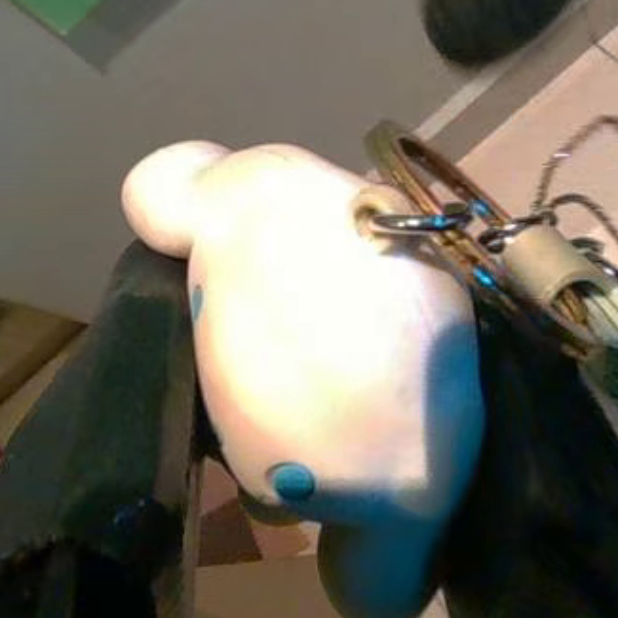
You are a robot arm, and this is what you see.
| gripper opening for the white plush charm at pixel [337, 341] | 1 inch |
